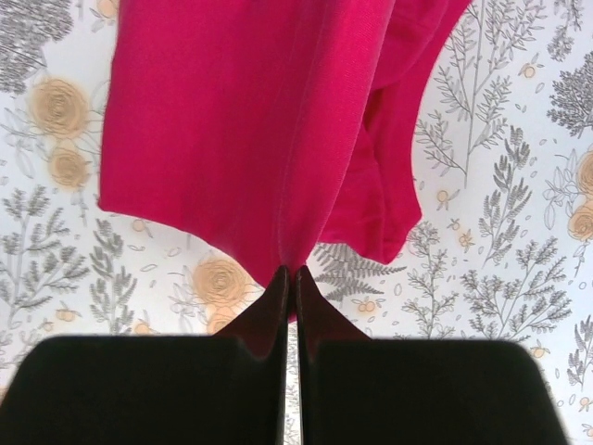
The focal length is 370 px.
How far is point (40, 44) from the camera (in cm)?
24.7
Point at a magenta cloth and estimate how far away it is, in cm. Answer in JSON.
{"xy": [260, 118], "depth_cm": 20.3}
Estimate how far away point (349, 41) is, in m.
0.133
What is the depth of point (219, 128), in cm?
22.3
